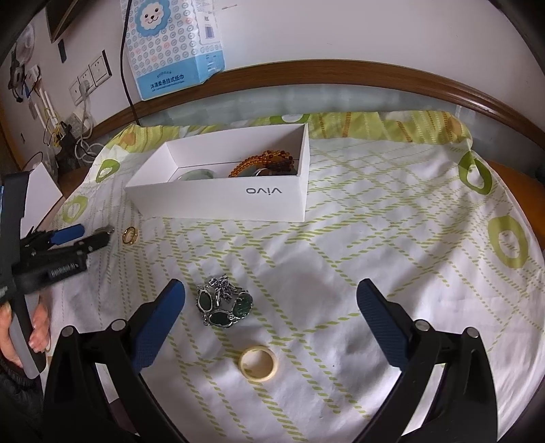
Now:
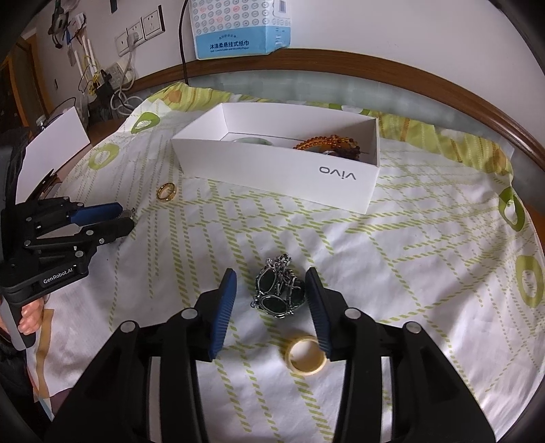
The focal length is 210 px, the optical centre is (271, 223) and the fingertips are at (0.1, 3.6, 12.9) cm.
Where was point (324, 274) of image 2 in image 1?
[266, 286]
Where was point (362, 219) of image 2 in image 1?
[301, 227]
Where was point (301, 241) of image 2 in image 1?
[244, 260]
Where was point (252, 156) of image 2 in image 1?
[193, 191]
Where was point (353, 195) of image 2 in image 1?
[286, 207]
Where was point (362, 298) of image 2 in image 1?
[306, 304]
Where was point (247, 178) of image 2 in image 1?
[193, 211]
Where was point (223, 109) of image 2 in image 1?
[168, 148]
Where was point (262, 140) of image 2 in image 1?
[205, 171]
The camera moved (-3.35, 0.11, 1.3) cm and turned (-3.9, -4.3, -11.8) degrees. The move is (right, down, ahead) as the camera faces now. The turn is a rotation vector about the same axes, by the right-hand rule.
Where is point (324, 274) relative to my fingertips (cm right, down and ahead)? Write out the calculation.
Match in image 1: (266, 286)
Lens distortion: small
With the camera's turn undone = (266, 286) rotated by (3.9, 4.3, 11.8) degrees = (271, 270)
Shift in x = 271 - 324 = -53 px
Pixels from centre = 271 - 271 = 0 px
Depth = (focal length * move right - pixels from centre * move ahead) / shift = (210 * (-3.35) - 0 * 1.3) / (-53) = (-703.5 - 0) / (-53) = -703.5 / (-53) = 13.3 cm
Right of the camera ~ 3.5 cm
Down from the camera ~ 3.3 cm
From the fingertips = (right, down, depth) - fingertips = (3.5, 3.3, 13.3) - (0.1, 3.6, 12.9) = (3.4, -0.3, 0.4) cm
Between the fingers? maybe
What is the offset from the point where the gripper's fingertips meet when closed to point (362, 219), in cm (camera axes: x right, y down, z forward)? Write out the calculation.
Match in image 1: (301, 227)
Lens distortion: too large to triangulate
Depth by eye ~ 15.1 cm
Right of the camera ~ 7.1 cm
Down from the camera ~ -0.3 cm
From the fingertips = (right, down, depth) - fingertips = (7.1, -0.3, 15.1) - (0.1, 3.6, 12.9) = (7.0, -3.9, 2.2) cm
Between the fingers? no
